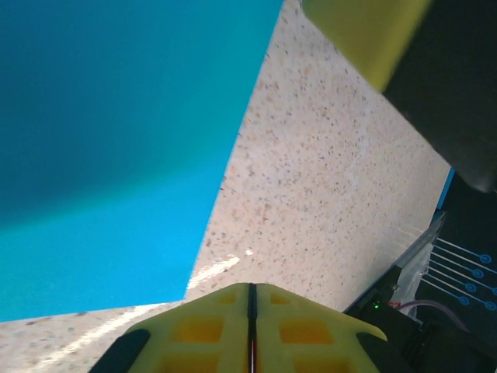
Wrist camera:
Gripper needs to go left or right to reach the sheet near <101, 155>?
left
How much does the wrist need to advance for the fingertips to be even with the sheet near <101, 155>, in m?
~0.029 m
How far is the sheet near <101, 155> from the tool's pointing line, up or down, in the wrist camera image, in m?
up 0.035 m
